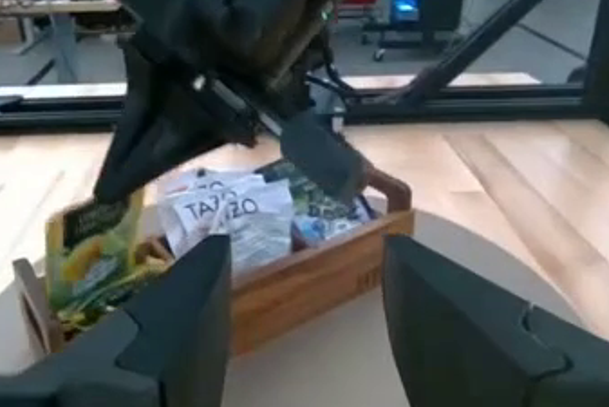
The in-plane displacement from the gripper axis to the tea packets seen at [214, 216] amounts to 4 centimetres to the left and 9 centimetres down.
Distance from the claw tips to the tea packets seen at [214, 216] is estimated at 24 centimetres.
